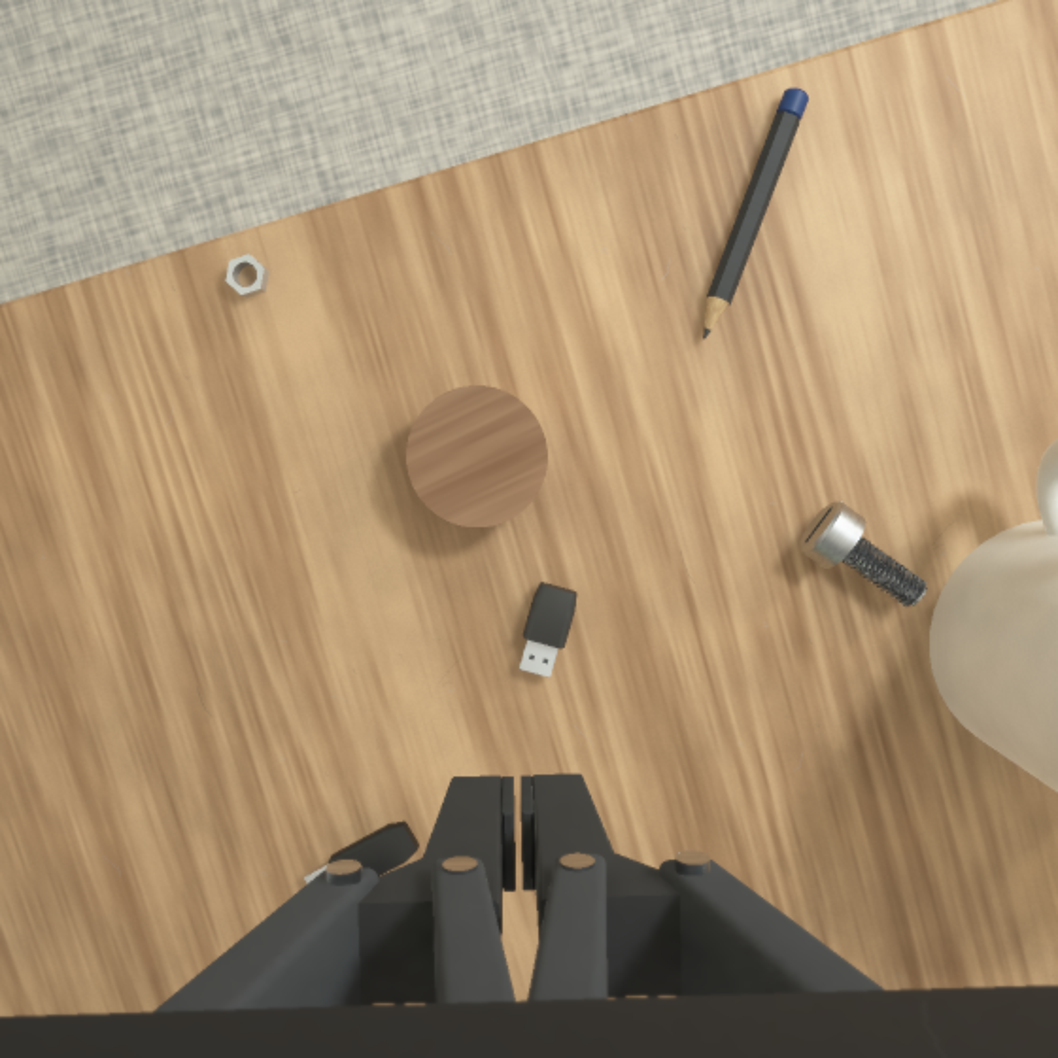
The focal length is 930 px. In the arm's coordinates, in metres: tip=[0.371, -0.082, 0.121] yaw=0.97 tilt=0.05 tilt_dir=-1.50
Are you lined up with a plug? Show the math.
Plug: at (546, 628)
Going straight down, the gripper lands at: (533, 623)
Error right in the picture ~ 0.005 m
Error up in the picture ~ -0.002 m
Picture right, in the arm's axes = (cos(yaw), sin(yaw)) = (cos(0.97), sin(0.97)) = (0.565, 0.825)
Picture up, in the arm's axes = (-sin(yaw), cos(yaw)) = (-0.825, 0.565)
Move = error right * picture right + error up * picture up = 0.005 * (0.565, 0.825) + (-0.002) * (-0.825, 0.565) = (0.004, 0.003) m
Goal = tip + move = (0.371, -0.082) + (0.004, 0.003) = (0.375, -0.079) m
Length of the move = sqrt(0.004**2 + 0.003**2) = 0.005 m
Lined up (within 0.02 m)? 0.005 < 0.02, so yes
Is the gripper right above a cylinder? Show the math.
Cylinder: at (477, 456)
Going straight down, the gripper lands at: (533, 623)
Error right in the picture ~ -0.019 m
Error up in the picture ~ 0.062 m
Picture right, in the arm's axes = (cos(yaw), sin(yaw)) = (cos(0.97), sin(0.97)) = (0.565, 0.825)
Picture up, in the arm's axes = (-sin(yaw), cos(yaw)) = (-0.825, 0.565)
Move = error right * picture right + error up * picture up = -0.019 * (0.565, 0.825) + 0.062 * (-0.825, 0.565) = (-0.062, 0.019) m
Goal = tip + move = (0.371, -0.082) + (-0.062, 0.019) = (0.309, -0.063) m
Length of the move = sqrt((-0.062)**2 + 0.019**2) = 0.065 m
Lined up (within 0.02 m)? 0.065 >= 0.02, so no
